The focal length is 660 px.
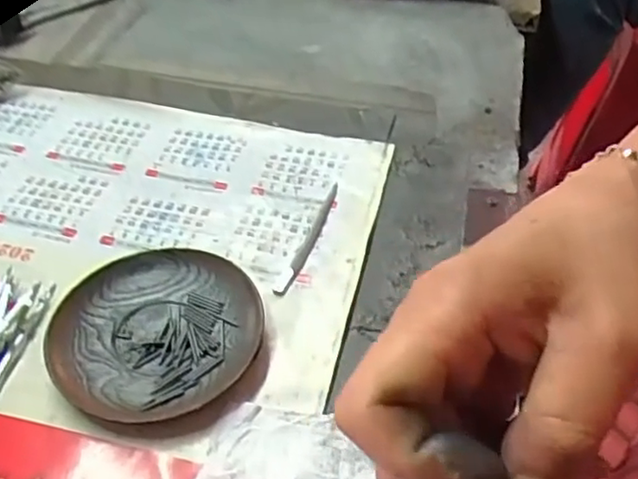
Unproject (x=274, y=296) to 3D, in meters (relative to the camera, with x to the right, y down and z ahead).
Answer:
(-0.027, 0.035, 0.407)

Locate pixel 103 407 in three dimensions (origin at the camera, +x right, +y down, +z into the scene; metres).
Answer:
(-0.112, 0.087, 0.341)

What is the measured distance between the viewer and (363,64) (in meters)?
0.608

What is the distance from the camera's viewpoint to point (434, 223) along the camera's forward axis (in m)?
0.454

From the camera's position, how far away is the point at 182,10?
691 mm

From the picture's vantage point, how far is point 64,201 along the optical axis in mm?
470

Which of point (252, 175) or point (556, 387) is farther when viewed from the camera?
point (252, 175)

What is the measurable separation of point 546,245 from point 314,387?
202mm

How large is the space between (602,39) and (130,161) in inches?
23.13

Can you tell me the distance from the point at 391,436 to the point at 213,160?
373 mm

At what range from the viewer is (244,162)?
1.636ft

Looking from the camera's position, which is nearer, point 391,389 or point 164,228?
point 391,389

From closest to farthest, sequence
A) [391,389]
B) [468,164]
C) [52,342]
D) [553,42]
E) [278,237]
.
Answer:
[391,389] < [52,342] < [278,237] < [468,164] < [553,42]

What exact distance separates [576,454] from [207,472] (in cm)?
20.6

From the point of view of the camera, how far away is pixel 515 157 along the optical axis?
1.633ft

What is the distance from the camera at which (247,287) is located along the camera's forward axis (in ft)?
1.295

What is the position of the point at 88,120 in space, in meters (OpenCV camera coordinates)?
(-0.189, -0.097, 0.539)

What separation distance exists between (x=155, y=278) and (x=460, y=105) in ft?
0.969

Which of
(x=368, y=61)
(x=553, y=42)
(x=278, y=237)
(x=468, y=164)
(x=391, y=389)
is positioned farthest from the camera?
(x=553, y=42)

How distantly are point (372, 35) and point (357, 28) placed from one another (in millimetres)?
24

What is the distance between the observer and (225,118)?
53.9cm

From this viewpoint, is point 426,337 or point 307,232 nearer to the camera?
point 426,337

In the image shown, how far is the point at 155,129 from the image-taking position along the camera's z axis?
53.5 centimetres
